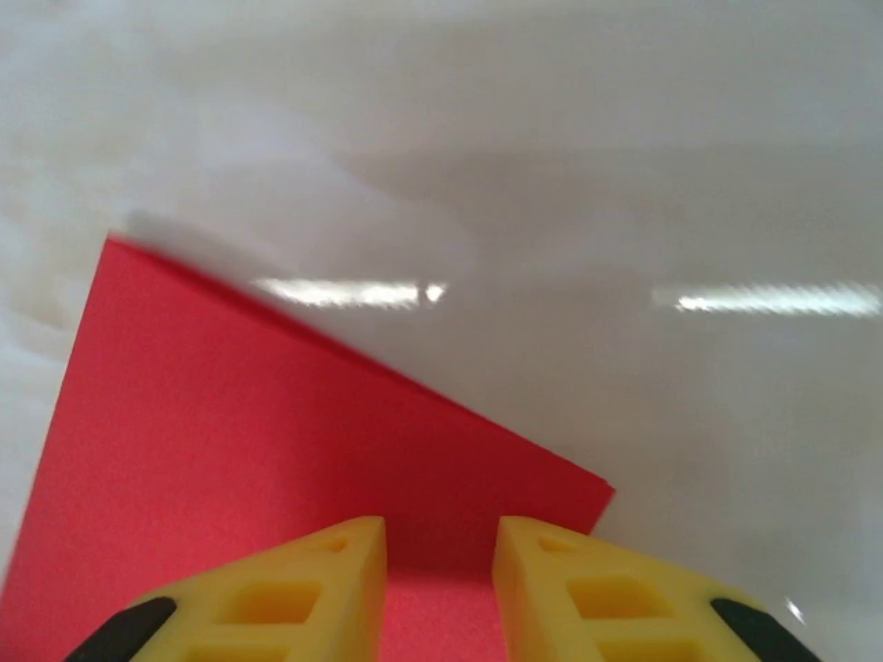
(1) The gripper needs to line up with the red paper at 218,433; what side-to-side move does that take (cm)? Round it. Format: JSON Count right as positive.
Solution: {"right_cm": -4}
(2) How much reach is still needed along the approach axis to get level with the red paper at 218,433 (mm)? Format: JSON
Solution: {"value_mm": 12}
